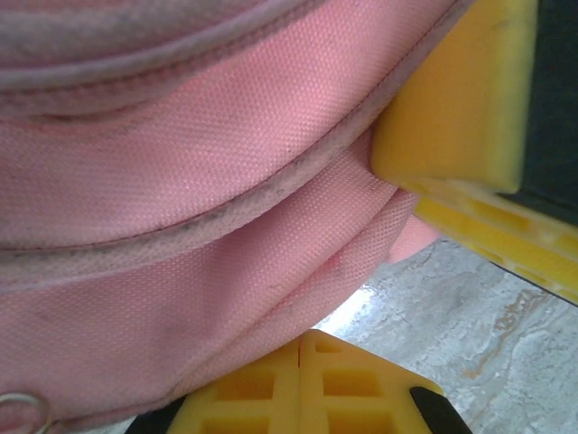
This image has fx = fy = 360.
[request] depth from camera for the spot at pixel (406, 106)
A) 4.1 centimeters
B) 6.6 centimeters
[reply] B)
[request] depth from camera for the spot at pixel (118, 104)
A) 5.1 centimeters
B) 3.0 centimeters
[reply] A)
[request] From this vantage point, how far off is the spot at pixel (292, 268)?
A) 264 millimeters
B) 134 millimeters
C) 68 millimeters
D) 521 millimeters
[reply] C)
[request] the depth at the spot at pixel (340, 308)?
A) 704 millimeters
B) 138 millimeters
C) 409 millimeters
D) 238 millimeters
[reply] B)
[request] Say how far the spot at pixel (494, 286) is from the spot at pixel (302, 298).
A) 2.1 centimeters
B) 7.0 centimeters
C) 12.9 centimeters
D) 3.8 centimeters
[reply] C)
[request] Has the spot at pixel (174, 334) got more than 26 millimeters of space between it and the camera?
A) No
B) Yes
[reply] B)
